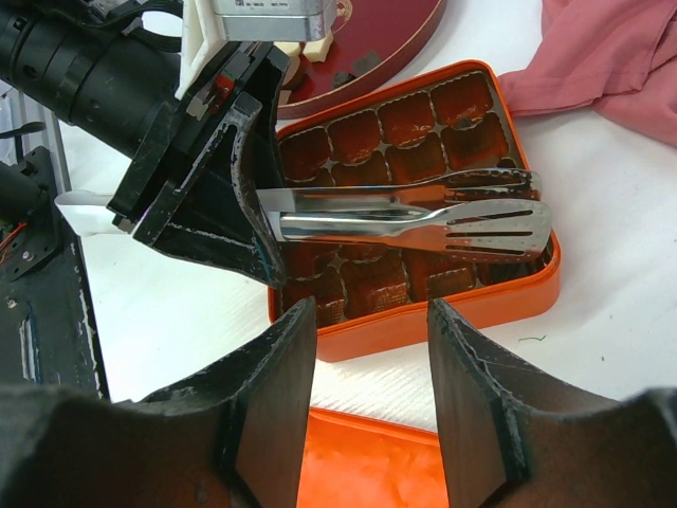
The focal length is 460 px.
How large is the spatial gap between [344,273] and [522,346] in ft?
0.411

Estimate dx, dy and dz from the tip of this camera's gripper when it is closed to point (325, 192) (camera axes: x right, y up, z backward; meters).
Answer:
(-0.018, 0.052, -0.111)

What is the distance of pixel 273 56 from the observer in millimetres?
237

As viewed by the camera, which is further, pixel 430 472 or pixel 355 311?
pixel 355 311

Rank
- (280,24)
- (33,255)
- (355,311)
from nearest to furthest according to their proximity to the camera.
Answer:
(280,24), (355,311), (33,255)

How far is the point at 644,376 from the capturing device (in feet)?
0.817

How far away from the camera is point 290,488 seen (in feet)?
0.323

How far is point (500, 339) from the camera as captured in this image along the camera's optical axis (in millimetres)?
291

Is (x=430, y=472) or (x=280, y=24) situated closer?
(x=280, y=24)

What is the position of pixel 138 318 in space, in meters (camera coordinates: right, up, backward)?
(-0.182, -0.059, -0.432)

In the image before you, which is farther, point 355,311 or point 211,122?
point 355,311

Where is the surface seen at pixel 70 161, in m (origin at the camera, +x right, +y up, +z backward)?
(-0.334, 0.116, -0.599)

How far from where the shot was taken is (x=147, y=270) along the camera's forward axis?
1.490 feet

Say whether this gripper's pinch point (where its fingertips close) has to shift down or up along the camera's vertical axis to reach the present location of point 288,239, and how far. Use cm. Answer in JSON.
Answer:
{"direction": "up", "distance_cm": 2.5}

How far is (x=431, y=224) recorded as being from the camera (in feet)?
0.790

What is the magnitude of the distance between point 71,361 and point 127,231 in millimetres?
265

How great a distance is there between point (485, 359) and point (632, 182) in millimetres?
282

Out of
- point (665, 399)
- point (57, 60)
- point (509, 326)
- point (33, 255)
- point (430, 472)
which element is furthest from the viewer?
point (33, 255)

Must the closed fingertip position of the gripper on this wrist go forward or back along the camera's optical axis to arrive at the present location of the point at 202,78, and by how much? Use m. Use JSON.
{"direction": "forward", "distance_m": 0.046}

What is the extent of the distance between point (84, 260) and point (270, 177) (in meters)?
0.327

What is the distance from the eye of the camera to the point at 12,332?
0.487 metres

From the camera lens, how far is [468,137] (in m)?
0.327

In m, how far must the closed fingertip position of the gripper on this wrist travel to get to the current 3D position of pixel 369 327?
0.132

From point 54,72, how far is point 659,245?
1.121ft

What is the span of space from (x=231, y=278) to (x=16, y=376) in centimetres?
23.6

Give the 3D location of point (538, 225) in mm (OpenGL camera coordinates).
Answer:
(106, 15, -234)

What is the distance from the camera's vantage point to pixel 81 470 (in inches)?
1.42
